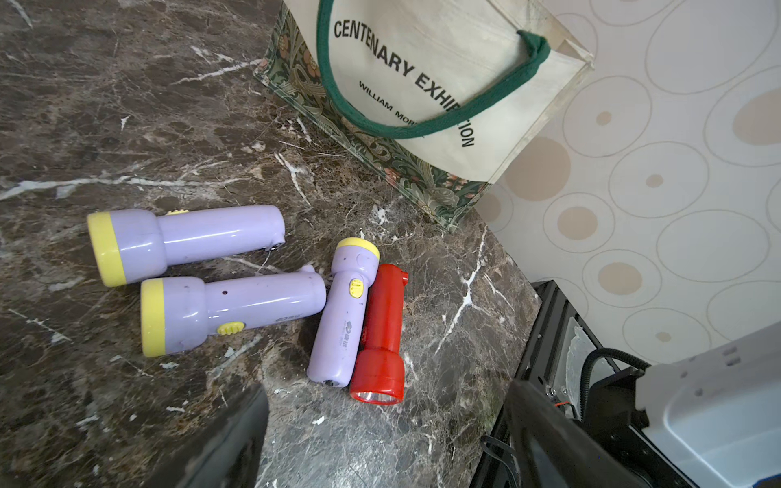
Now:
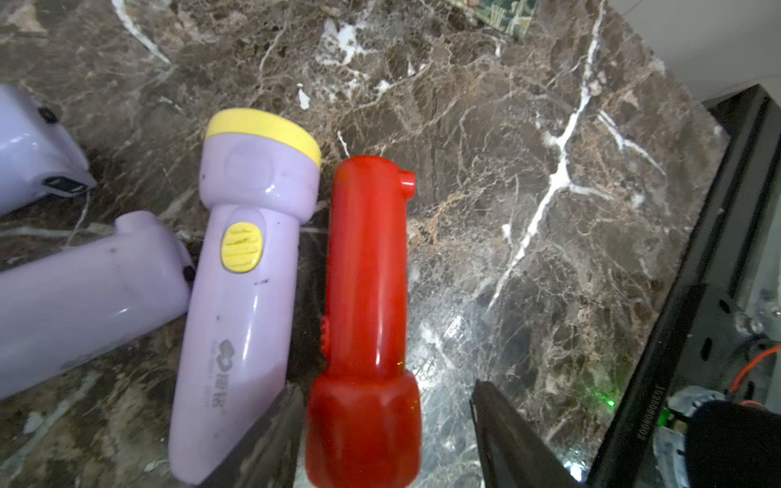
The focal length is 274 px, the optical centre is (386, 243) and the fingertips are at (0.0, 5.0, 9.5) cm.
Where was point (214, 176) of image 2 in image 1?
[351, 260]
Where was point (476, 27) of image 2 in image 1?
[433, 223]
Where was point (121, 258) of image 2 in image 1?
[314, 281]
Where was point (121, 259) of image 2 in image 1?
[314, 281]
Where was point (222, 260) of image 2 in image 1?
[349, 291]
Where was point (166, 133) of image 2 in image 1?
[305, 234]
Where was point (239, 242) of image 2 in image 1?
[357, 286]
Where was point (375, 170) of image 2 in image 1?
[393, 270]
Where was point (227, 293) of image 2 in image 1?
[350, 304]
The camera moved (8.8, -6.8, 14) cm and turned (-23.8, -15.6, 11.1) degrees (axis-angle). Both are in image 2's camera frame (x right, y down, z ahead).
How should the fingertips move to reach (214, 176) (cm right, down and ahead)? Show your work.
Match in image 1: (351, 260)
Lens distortion: small
Without the rotation = (351, 260) rotated by (23.8, 15.6, -11.1) degrees = (419, 141)
Parallax in x = 419 - 214 = 205 px
Pixels from centre = 419 - 386 = 33 px
Depth = (focal length * move right - pixels from centre * move ahead) / parallax = (274 * 8.8 - 33 * 14) / 205 = (2411.2 - 462) / 205 = 1949.2 / 205 = 9.5 cm
Right of the camera = (x - centre x) * depth / focal length = (214 - 386) * 9.5 / 274 = -6.0 cm
Down from the camera = (y - centre y) * depth / focal length = (176 - 243) * 9.5 / 274 = -2.3 cm
Offset = (right, down, depth) - fingertips = (-6.0, -2.3, 9.5) - (0.0, 5.0, 9.5) = (-6.0, -7.3, 0.0) cm
Between the fingers? no
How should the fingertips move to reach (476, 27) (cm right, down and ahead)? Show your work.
Match in image 1: (433, 223)
Lens distortion: small, but non-square pixels can throw off triangulation
Depth ~ 19.1 cm
Right of the camera ~ 6.3 cm
Down from the camera ~ -14.2 cm
Offset = (right, down, depth) - fingertips = (6.3, -14.2, 19.1) - (0.0, 5.0, 9.5) = (6.3, -19.2, 9.6) cm
Between the fingers? no
